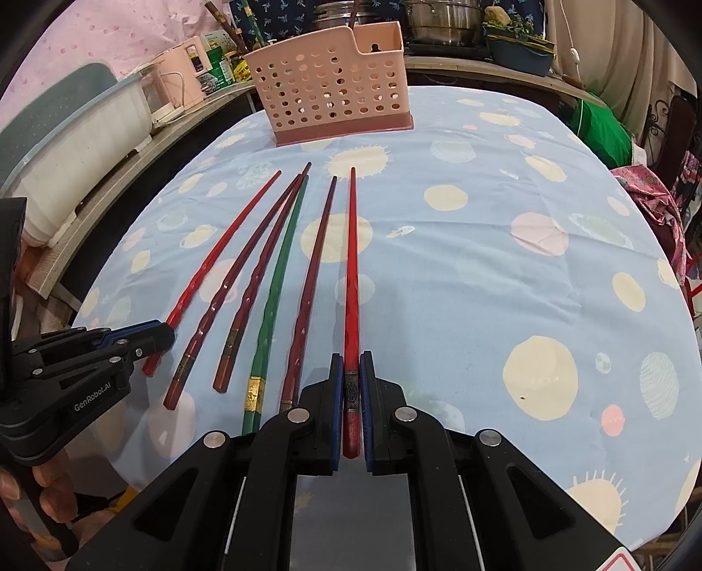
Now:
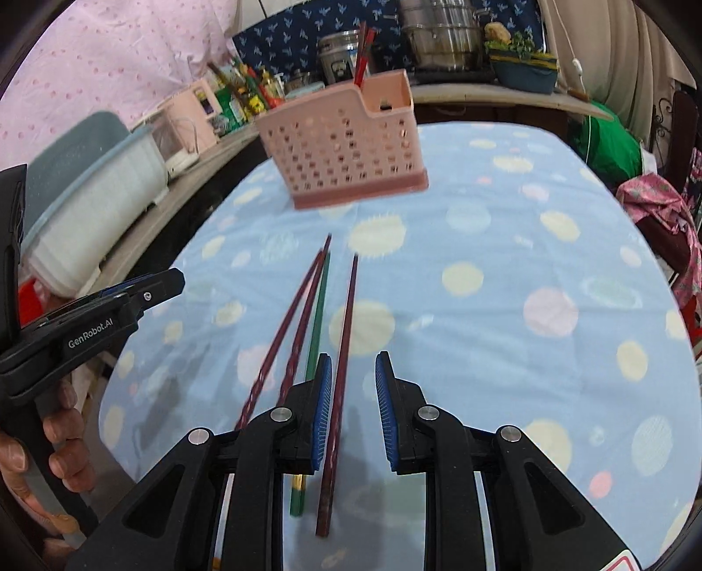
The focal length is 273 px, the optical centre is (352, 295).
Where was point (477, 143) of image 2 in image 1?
[465, 101]
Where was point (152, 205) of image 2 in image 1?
[134, 152]
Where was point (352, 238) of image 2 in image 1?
[332, 164]
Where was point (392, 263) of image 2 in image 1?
[372, 183]
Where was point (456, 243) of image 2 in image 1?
[439, 169]
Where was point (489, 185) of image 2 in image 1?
[475, 130]
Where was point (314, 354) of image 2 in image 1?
[283, 260]
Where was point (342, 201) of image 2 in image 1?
[325, 137]
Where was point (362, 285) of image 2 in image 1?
[339, 200]
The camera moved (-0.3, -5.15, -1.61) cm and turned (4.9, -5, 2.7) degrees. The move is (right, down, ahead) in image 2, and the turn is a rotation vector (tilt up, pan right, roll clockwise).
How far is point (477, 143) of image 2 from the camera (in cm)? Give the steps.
Same point in image 1: (465, 101)
Lens distortion: too large to triangulate
Depth by eye ≈ 36.9 cm
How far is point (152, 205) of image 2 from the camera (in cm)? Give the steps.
Same point in image 1: (134, 152)
Lens distortion: too large to triangulate
Depth by eye ≈ 48.2 cm
